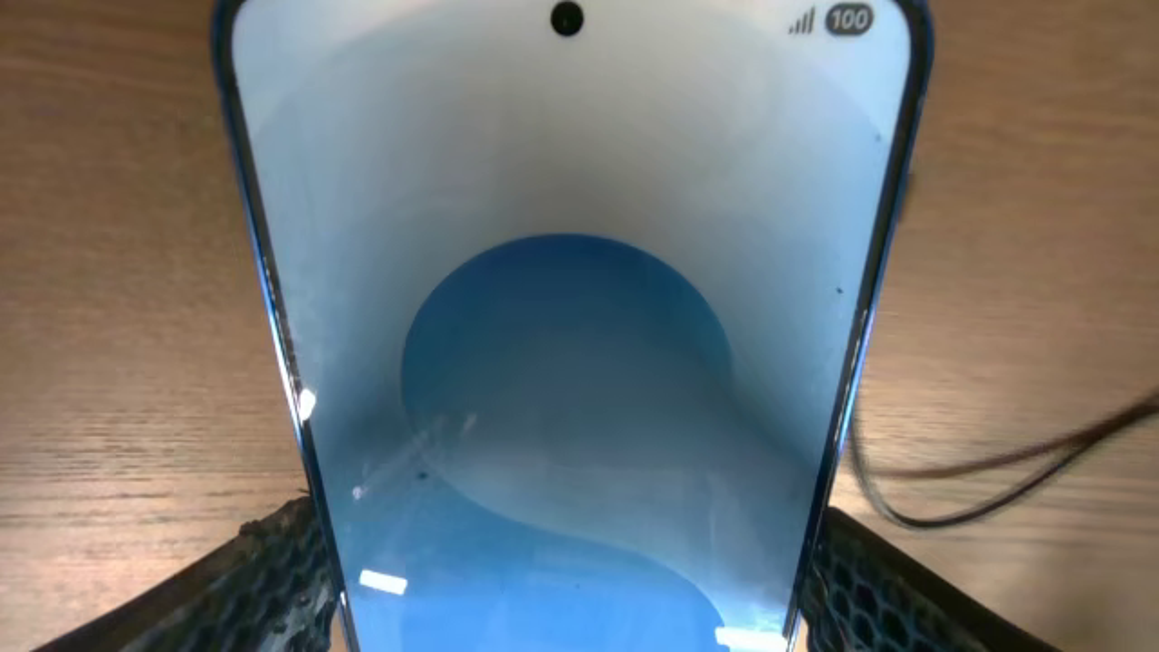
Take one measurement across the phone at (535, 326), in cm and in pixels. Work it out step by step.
Real size ≈ 7.7 cm
Edges: (272, 326), (870, 326)
Size in the image = 870 - 272 = 598 px
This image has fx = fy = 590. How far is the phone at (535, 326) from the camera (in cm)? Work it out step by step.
Depth = focal length * real size / size in the image = 590 * 7.7 / 598 = 7.6 cm
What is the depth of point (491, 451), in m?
0.083
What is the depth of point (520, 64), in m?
0.064
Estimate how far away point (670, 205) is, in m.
0.070
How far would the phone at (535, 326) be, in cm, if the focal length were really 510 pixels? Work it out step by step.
Depth = focal length * real size / size in the image = 510 * 7.7 / 598 = 6.6 cm
